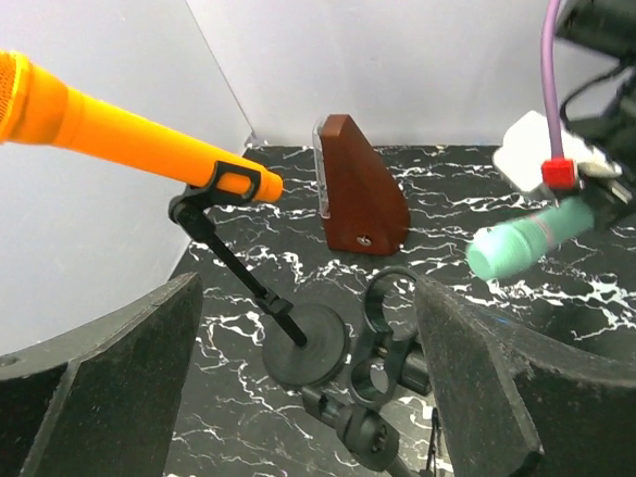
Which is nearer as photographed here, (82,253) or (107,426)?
(107,426)

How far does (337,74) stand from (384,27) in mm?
116

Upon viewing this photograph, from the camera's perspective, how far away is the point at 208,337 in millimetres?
610

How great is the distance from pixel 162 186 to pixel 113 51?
207mm

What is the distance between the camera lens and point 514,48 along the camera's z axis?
56.8cm

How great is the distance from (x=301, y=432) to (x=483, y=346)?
0.448 meters

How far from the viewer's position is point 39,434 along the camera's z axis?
0.062 meters

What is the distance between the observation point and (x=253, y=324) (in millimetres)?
599

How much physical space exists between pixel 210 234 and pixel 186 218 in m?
0.026

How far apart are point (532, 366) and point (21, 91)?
25.2 cm

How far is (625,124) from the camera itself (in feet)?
1.026

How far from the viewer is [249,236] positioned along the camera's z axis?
710 mm

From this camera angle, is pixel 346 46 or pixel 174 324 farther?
pixel 346 46

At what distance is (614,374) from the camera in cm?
6.5

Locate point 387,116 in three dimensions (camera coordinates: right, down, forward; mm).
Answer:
(120, -210, 732)

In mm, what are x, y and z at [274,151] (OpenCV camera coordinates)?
(-85, -170, 833)

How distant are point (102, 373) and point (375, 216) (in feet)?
1.625

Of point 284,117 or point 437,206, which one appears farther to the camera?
point 284,117

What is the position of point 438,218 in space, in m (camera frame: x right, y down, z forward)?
(0.173, -0.028, 0.615)

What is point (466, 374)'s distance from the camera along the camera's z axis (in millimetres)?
101

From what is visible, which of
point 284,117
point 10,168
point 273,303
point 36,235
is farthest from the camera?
point 284,117

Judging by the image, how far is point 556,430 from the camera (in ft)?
0.211

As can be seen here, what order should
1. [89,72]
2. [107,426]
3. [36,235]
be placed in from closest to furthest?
[107,426] < [36,235] < [89,72]
